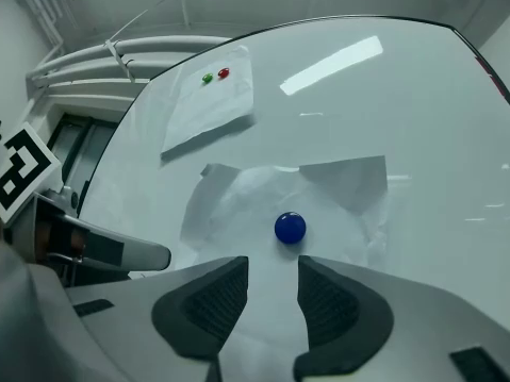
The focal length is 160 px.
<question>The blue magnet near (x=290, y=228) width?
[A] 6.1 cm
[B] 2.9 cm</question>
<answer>B</answer>
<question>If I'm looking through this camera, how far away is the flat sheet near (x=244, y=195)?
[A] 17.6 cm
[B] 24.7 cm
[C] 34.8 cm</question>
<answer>A</answer>
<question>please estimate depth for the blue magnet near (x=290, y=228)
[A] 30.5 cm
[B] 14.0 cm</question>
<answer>B</answer>
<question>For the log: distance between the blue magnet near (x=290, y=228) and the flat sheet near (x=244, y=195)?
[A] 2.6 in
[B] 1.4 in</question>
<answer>A</answer>
